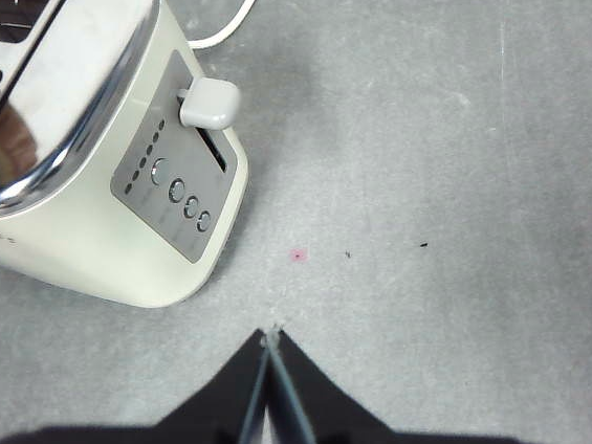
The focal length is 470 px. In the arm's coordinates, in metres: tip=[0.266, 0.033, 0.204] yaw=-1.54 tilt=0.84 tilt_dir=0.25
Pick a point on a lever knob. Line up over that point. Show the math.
Lever knob: at (210, 103)
Spot straight below the gripper: (345, 413)
Gap right in the picture ≈ -0.047 m
Gap up in the picture ≈ 0.137 m
Picture right, in the arm's axes = (cos(yaw), sin(yaw)) = (cos(-1.54), sin(-1.54)) = (0.031, -1.000)
Picture up, in the arm's axes = (-sin(yaw), cos(yaw)) = (1.000, 0.031)
Move = gap right * picture right + gap up * picture up = -0.047 * (0.031, -1.000) + 0.137 * (1.000, 0.031) = (0.136, 0.051) m
Target = tip + move = (0.266, 0.033) + (0.136, 0.051) = (0.402, 0.084) m
Distance to move = sqrt(0.136^2 + 0.051^2) = 0.145 m
Lined up before the move (within 0.02 m)? 0.145 >= 0.02, so no
